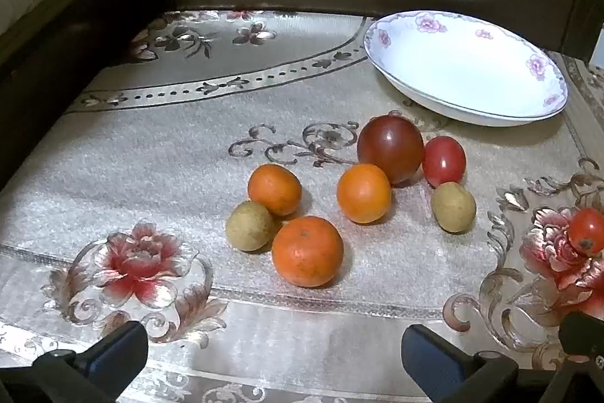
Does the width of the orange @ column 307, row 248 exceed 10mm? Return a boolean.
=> true
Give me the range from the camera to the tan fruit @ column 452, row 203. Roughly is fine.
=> about 216mm
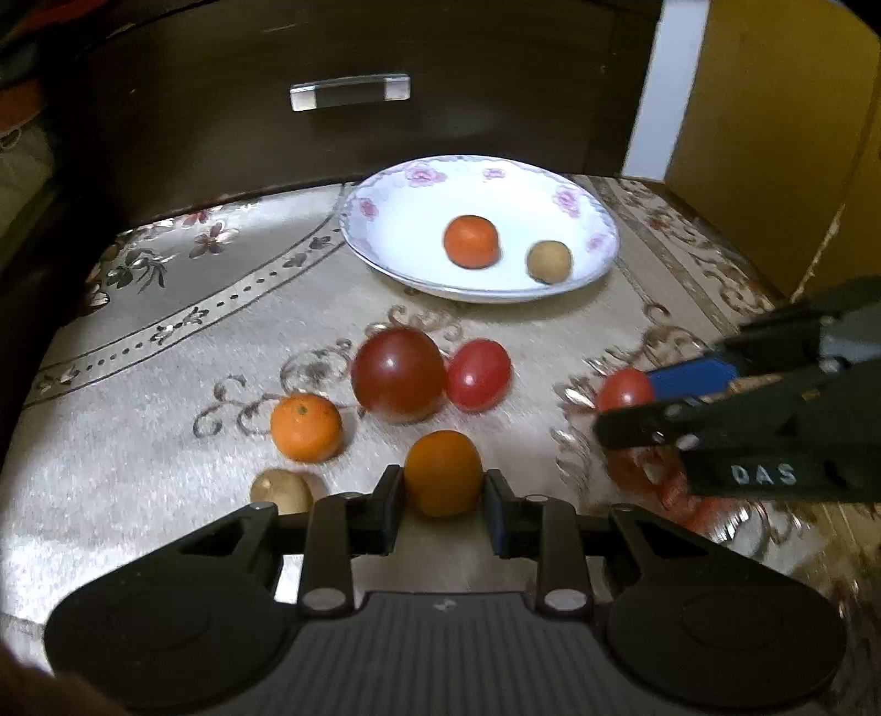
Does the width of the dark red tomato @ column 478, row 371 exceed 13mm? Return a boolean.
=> true
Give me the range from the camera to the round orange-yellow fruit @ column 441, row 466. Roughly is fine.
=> about 139mm
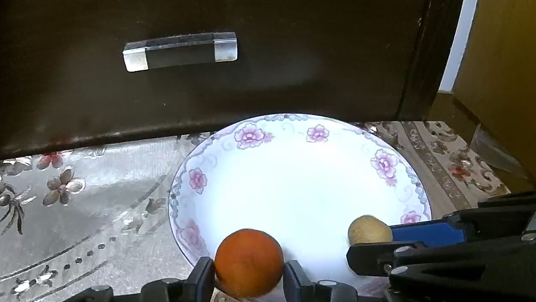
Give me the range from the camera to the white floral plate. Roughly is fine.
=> about 258mm
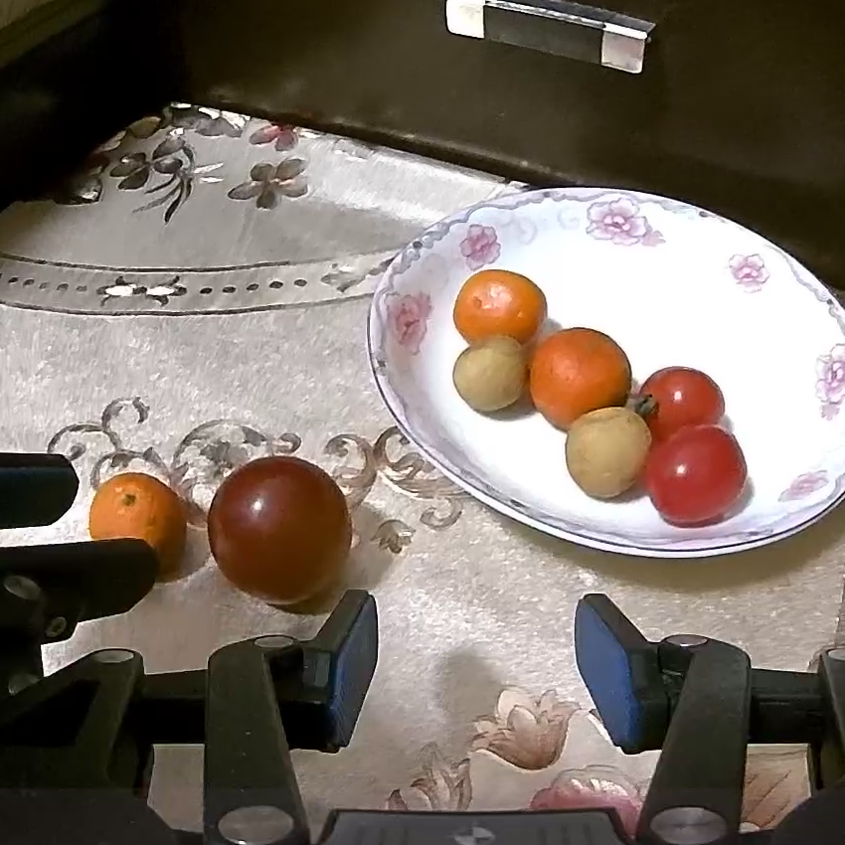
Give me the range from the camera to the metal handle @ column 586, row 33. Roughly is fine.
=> about 272mm
